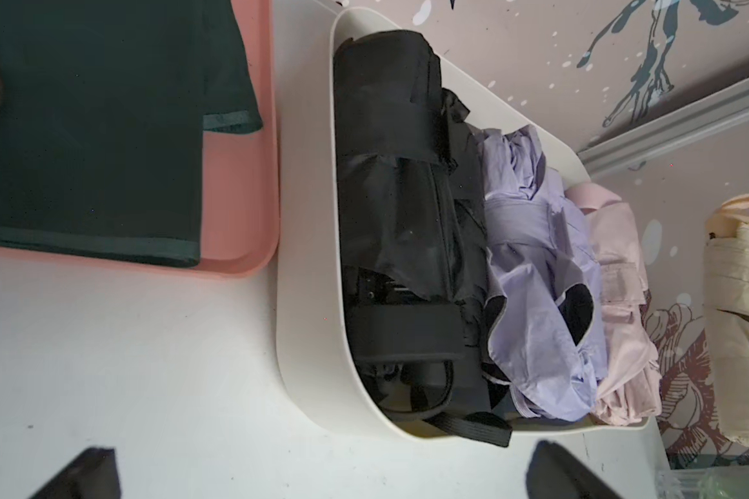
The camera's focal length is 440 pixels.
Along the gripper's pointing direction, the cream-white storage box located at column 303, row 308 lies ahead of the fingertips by 12 centimetres.
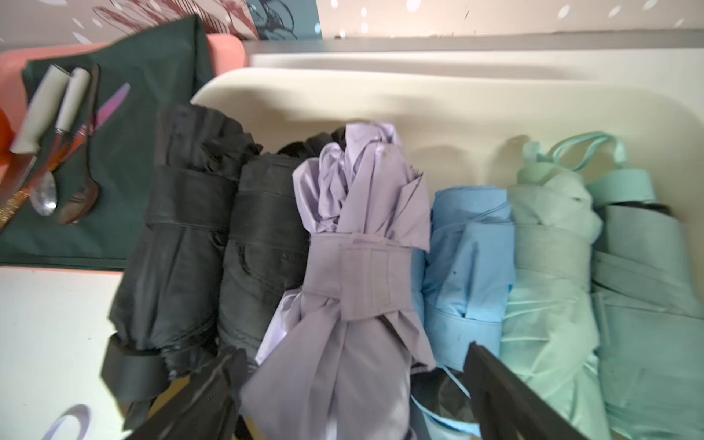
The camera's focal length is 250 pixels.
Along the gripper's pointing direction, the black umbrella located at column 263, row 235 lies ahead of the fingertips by 7 centimetres.
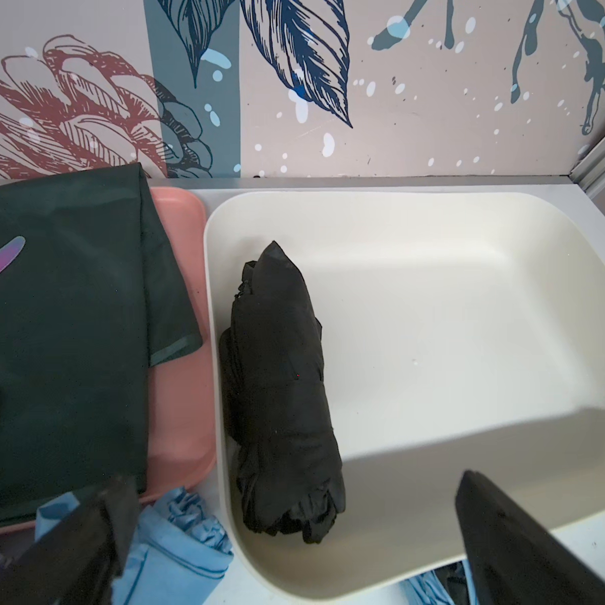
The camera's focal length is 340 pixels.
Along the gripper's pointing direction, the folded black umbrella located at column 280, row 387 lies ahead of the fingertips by 10 centimetres.
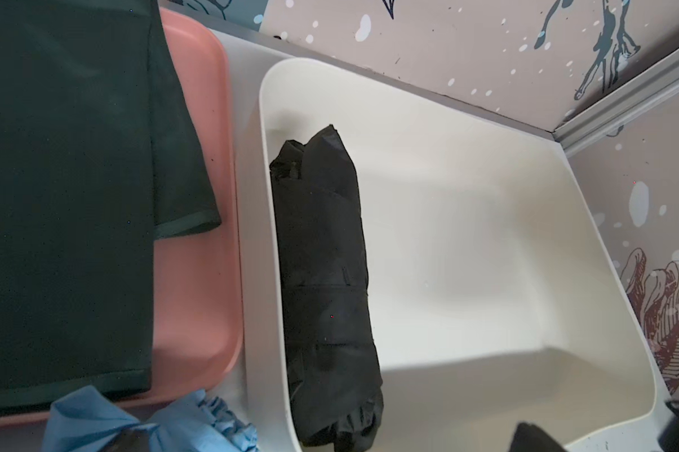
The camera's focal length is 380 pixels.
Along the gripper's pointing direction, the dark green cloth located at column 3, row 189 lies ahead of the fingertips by 12 centimetres.
